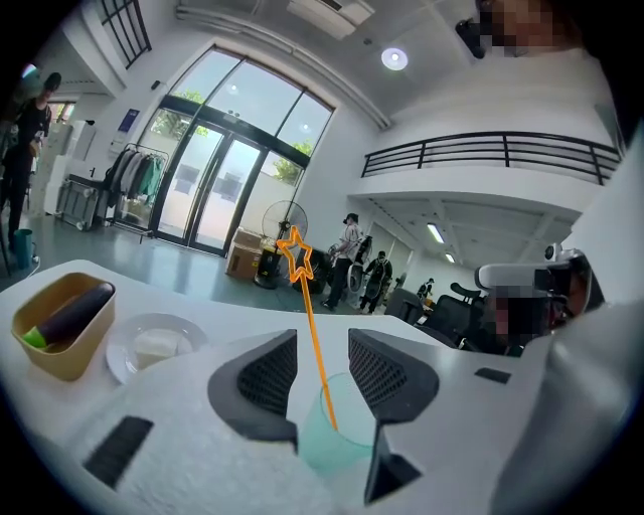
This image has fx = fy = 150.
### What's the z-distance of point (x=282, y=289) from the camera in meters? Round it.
It's roughly 2.7 m from the lens.

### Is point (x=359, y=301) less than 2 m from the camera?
No

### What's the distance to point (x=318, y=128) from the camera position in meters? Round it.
About 3.3 m from the camera.

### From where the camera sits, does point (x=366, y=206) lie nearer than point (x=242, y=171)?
No

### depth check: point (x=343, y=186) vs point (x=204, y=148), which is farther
The more distant is point (x=343, y=186).

